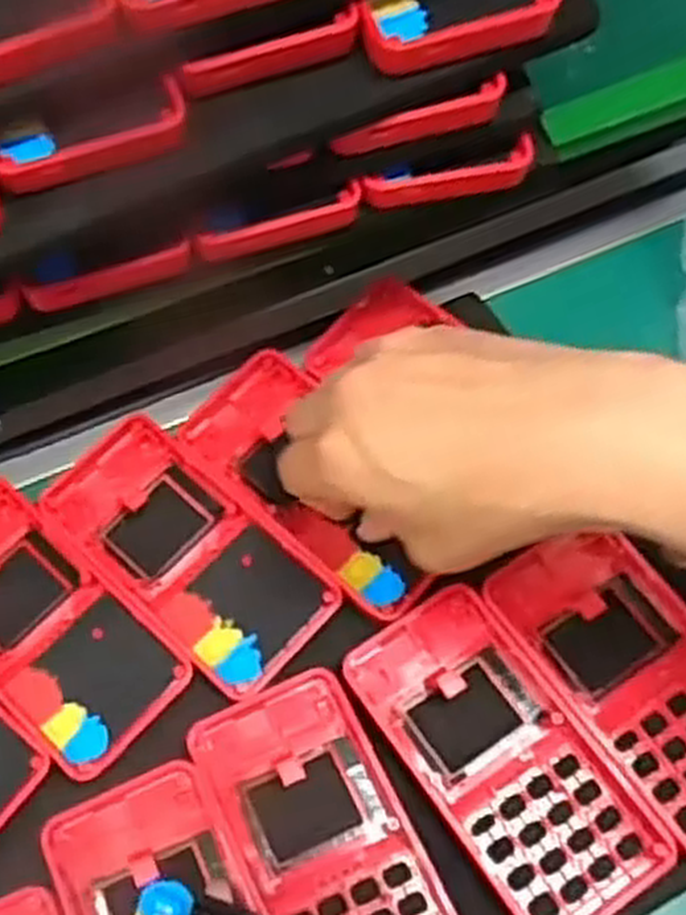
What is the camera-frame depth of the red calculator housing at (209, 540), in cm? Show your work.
Opposite edges: (89, 450), (295, 655)
True span across the view ≈ 11.9 cm
Span in the image = √((295 - 89)² + (655 - 450)²) = 291 px
Focal length ≈ 1010 px
Distance from the camera = focal length · true span / span in the image = 1010 · 11.9 / 291 = 41.3 cm
